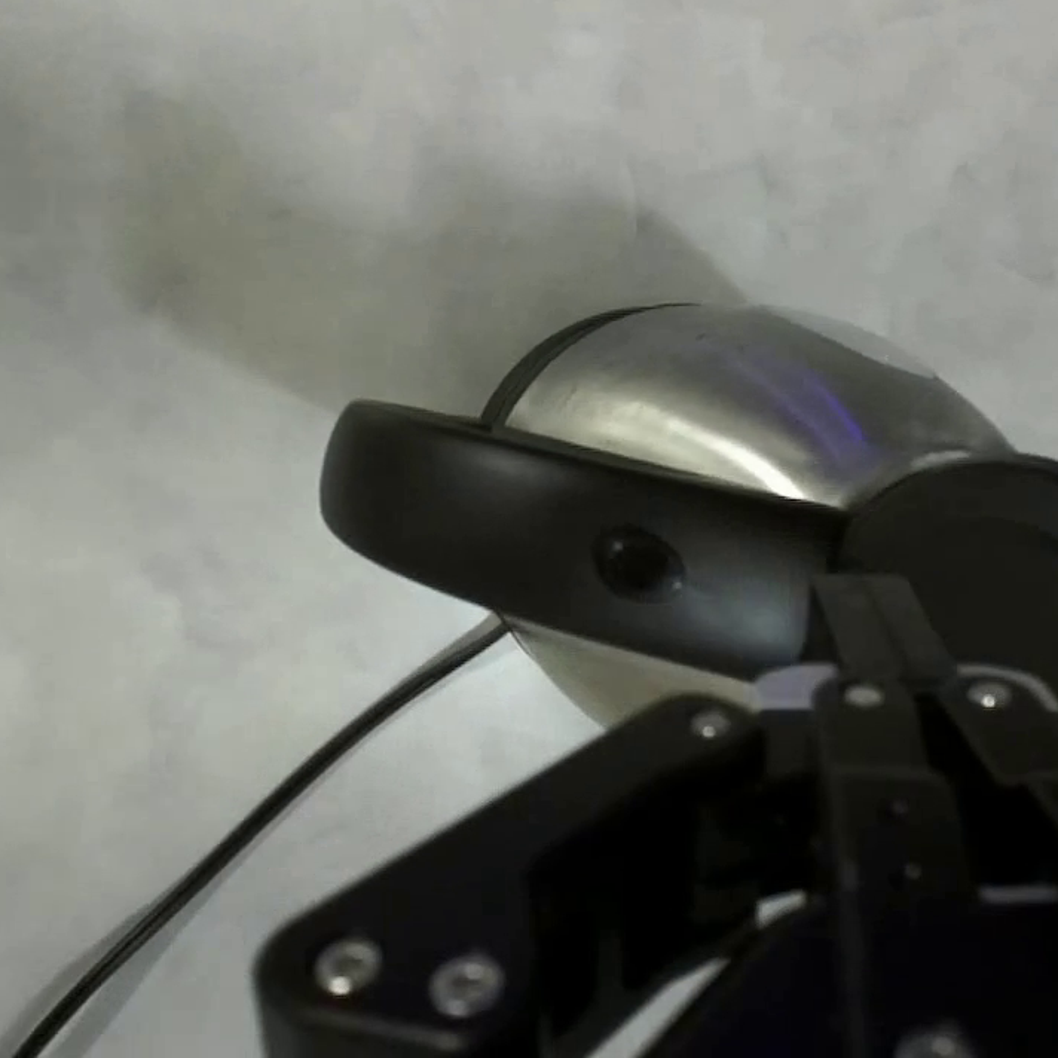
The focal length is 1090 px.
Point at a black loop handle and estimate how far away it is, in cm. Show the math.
Pixel: (615, 550)
Opposite edges: (551, 628), (595, 452)
Size in the image = √((595 − 551)² + (628 − 452)²) = 181 px
Real size ≈ 3.8 cm
Distance from the camera = focal length × real size / size in the image = 1090 × 3.8 / 181 = 22.9 cm
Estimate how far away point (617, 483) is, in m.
0.222
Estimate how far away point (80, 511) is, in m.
0.393
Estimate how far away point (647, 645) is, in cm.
22.8
